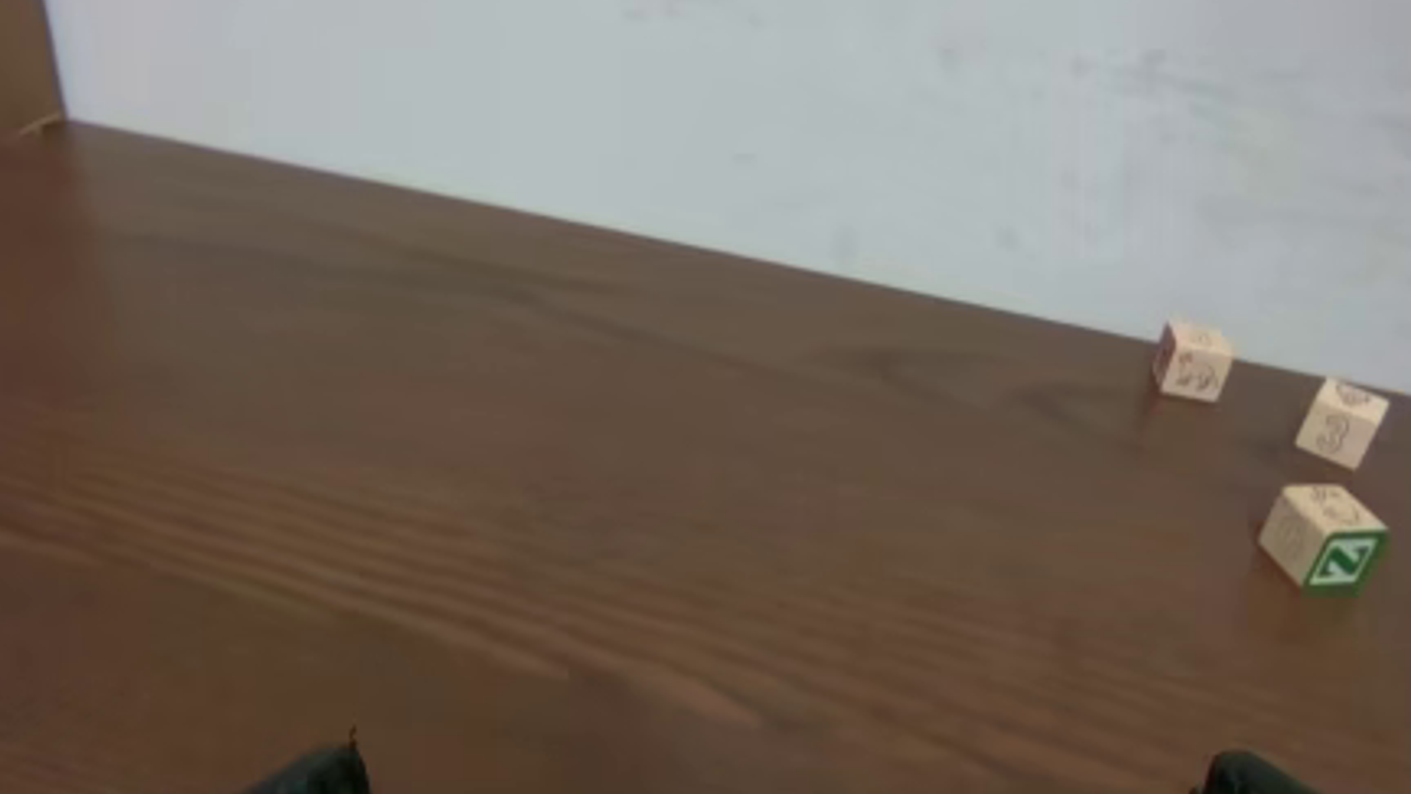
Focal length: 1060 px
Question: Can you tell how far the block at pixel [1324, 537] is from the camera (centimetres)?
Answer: 41.2 cm.

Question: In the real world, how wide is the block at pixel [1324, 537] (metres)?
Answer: 0.046 m.

